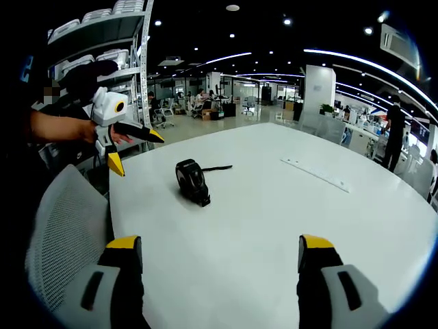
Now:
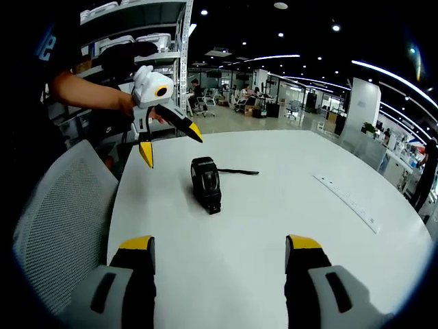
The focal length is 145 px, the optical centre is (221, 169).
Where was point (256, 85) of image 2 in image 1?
[210, 88]
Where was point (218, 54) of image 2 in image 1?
[171, 63]
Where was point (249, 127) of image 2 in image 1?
[208, 130]
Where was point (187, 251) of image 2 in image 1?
[194, 241]
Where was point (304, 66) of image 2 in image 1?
[256, 62]
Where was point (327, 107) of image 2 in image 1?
[283, 97]
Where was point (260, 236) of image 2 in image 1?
[249, 214]
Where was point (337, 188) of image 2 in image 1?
[303, 165]
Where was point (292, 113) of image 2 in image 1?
[249, 109]
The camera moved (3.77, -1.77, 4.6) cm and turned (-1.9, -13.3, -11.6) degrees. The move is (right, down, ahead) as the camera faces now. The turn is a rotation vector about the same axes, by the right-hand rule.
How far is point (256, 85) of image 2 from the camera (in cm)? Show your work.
Same point in image 1: (210, 88)
Lens distortion: too large to triangulate
Depth by eye ≈ 518.6 cm
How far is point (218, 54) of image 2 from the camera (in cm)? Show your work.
Same point in image 1: (171, 63)
Lens distortion: too large to triangulate
Depth by eye ≈ 422.1 cm
